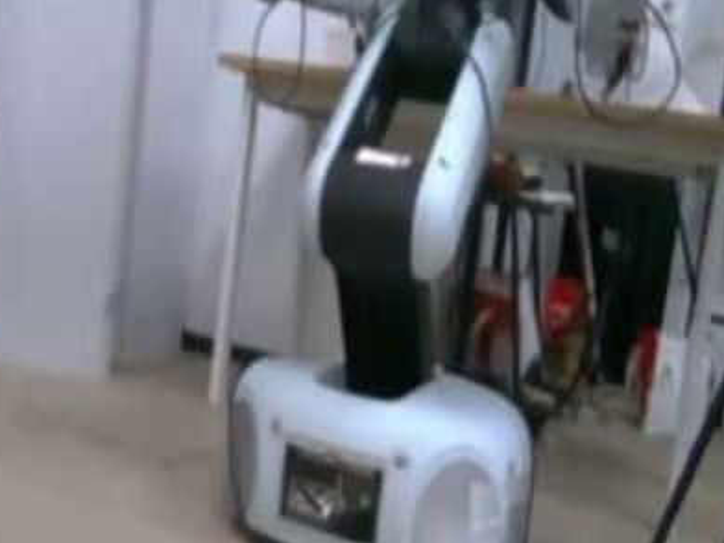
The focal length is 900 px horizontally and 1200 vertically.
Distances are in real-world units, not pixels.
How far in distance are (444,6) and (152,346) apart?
1.07 meters

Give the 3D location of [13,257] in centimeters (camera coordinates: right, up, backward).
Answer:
(-75.9, 2.4, -192.0)

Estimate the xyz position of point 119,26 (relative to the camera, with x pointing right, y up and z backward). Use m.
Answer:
(-0.502, 0.376, -1.868)

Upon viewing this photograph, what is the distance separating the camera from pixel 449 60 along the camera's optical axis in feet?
4.60

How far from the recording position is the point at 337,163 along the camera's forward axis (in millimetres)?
1270

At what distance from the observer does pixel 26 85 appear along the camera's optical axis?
187.8 centimetres

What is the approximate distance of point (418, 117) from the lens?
1407 millimetres

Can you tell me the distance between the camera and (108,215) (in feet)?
6.24

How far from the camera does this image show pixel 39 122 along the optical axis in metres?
1.89

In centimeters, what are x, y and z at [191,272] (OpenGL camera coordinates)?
(-44.4, -0.3, -232.2)

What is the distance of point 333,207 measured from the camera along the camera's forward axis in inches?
49.22

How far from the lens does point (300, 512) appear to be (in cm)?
126.8

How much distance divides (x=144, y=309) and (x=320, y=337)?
0.45 metres

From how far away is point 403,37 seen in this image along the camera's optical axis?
4.694ft
